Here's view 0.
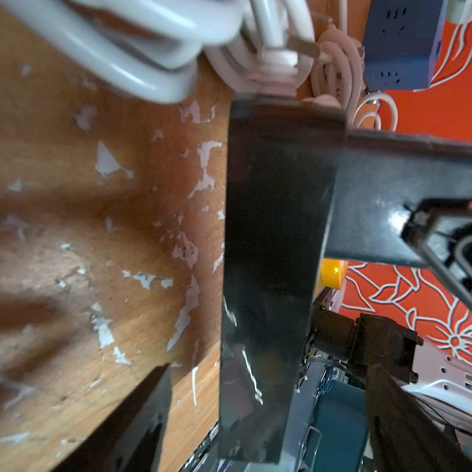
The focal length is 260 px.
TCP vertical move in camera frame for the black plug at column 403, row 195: up
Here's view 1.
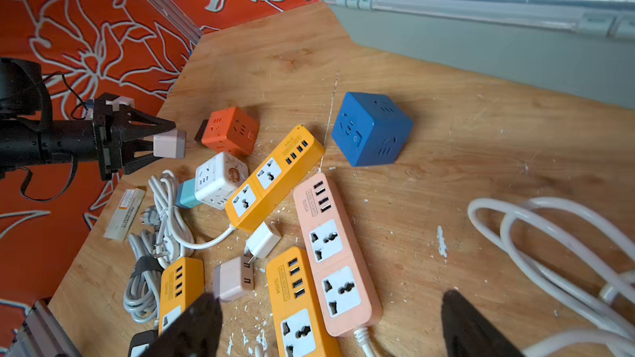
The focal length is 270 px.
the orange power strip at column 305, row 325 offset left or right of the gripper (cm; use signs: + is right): -2.4
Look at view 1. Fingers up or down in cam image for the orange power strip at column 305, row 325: down
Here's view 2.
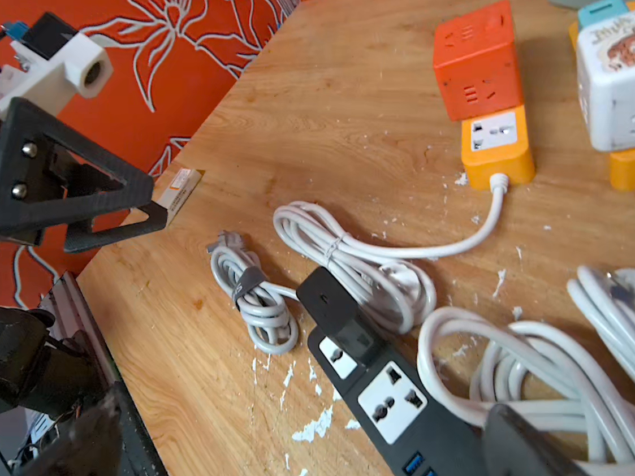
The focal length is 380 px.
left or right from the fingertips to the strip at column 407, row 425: right
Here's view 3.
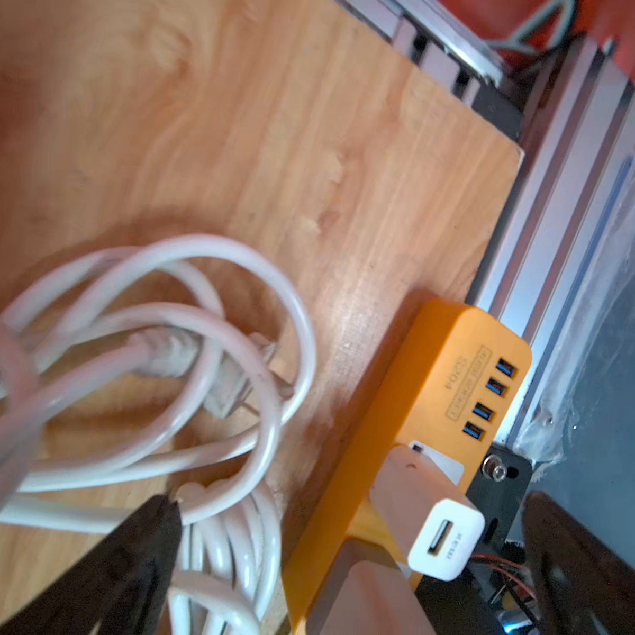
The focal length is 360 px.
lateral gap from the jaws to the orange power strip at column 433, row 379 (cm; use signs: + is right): +3.5
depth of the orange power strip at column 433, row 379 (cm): 15.3
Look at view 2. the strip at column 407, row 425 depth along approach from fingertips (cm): 8.8
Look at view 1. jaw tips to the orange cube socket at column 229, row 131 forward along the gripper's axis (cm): 33.2
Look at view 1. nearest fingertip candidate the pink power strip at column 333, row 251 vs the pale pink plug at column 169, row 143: pink power strip
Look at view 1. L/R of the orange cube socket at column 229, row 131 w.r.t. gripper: left
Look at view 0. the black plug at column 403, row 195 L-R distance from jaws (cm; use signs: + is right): +4.8
